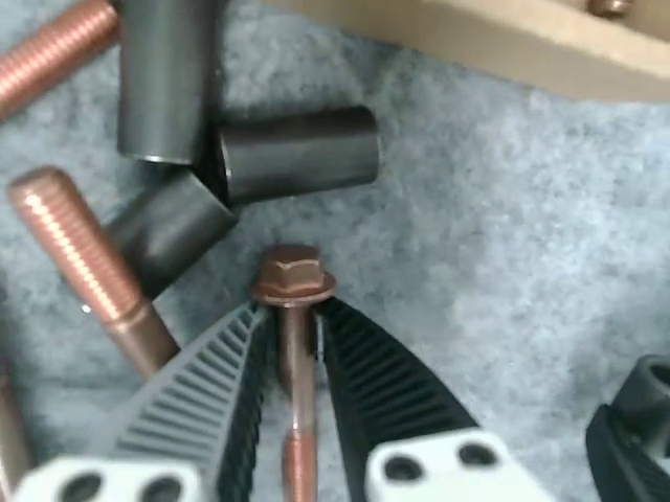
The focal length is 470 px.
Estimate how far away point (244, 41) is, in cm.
10.2
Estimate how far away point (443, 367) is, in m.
0.13
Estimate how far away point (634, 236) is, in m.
0.14
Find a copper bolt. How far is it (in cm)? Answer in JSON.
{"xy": [45, 196], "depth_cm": 7.3}
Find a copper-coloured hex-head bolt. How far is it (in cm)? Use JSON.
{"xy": [17, 460], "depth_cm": 10.3}
